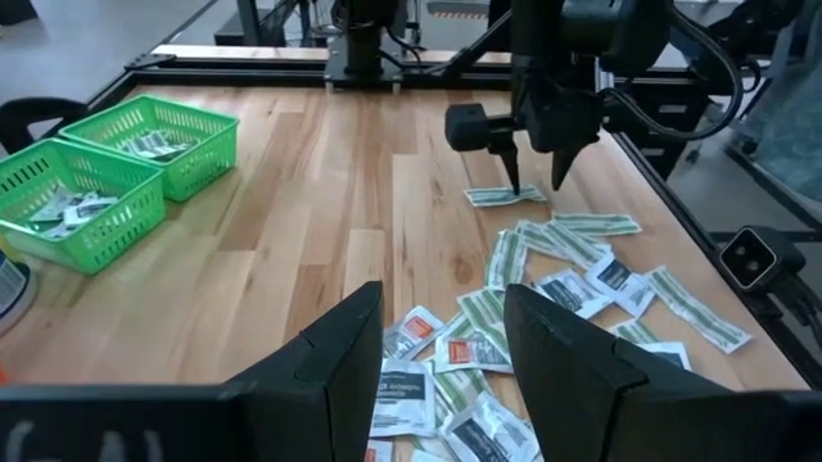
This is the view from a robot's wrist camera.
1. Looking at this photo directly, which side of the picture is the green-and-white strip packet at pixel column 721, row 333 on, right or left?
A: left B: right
B
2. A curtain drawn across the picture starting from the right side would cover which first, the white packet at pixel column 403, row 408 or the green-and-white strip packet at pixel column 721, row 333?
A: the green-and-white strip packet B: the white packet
A
